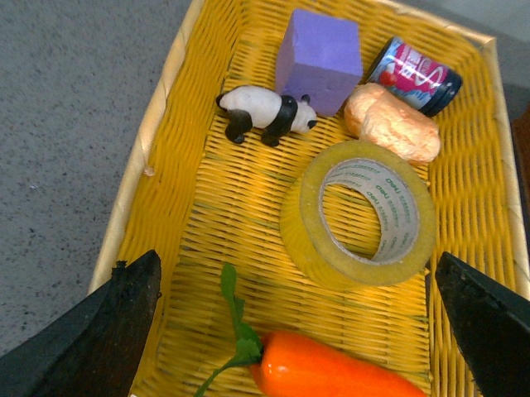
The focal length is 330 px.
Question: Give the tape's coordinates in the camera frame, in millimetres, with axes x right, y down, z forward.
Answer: 80, -29, 262

